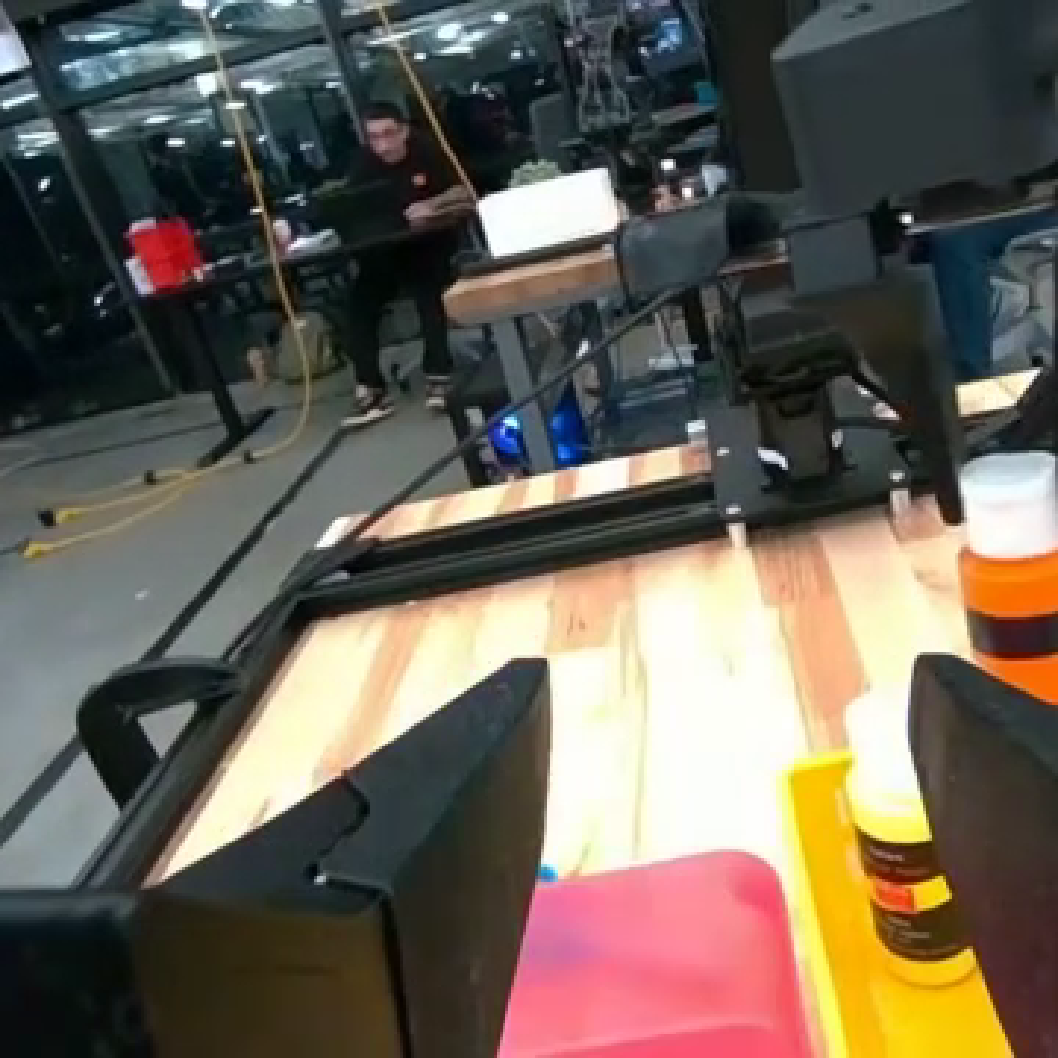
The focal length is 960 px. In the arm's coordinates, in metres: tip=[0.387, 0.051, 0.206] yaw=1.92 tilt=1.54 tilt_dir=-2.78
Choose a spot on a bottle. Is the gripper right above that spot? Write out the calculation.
Bottle: at (1021, 556)
Where the gripper would land: below the picture
Offset right in the picture ≈ 0.073 m
Offset up in the picture ≈ 0.138 m
Picture right, in the arm's axes = (cos(yaw), sin(yaw)) = (cos(1.92), sin(1.92)) = (-0.342, 0.940)
Picture up, in the arm's axes = (-sin(yaw), cos(yaw)) = (-0.940, -0.342)
Move = offset right × picture right + offset up × picture up = 0.073 × (-0.342, 0.940) + 0.138 × (-0.940, -0.342) = (-0.155, 0.021) m
New position = tip + move = (0.387, 0.051) + (-0.155, 0.021) = (0.232, 0.072) m
Distance to move = √((-0.155)² + 0.021²) = 0.156 m
Lined up (within 0.02 m)? 0.156 ≥ 0.02, so no
